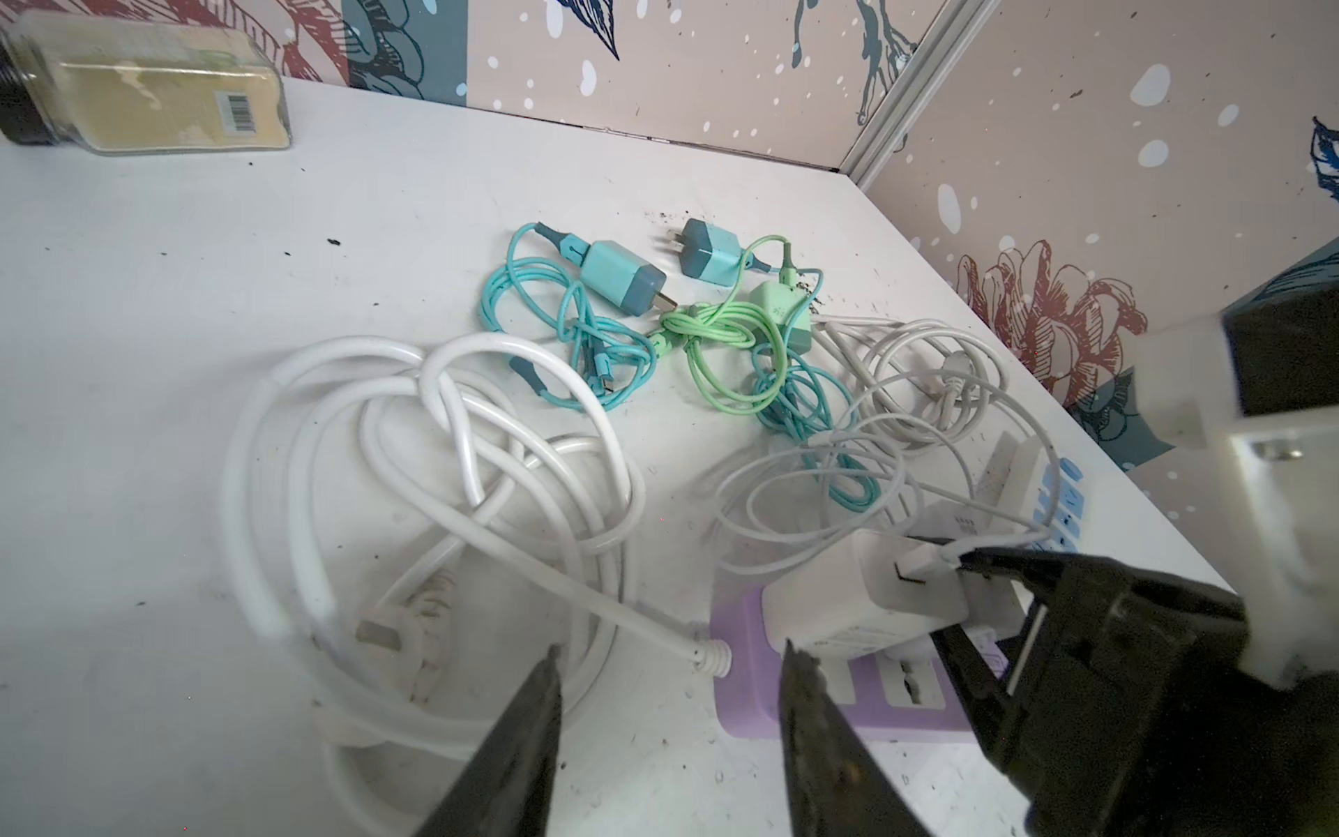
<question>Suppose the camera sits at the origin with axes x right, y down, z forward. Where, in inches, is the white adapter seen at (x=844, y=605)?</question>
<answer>(2.3, 2.3, 6.0)</answer>
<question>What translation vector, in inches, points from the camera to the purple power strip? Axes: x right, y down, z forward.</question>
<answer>(1.2, 3.8, 6.8)</answer>
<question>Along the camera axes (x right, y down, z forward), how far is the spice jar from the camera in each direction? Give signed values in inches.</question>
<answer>(-9.9, -5.4, 8.4)</answer>
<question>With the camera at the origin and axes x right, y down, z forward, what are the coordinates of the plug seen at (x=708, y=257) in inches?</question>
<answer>(1.3, -4.2, 14.1)</answer>
